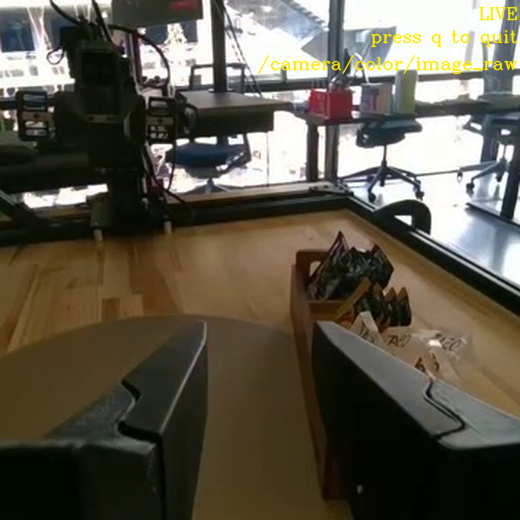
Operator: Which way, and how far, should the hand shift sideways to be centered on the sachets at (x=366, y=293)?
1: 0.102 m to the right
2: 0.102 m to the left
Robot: 1
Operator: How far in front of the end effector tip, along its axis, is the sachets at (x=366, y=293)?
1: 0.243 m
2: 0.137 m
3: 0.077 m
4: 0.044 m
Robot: 1
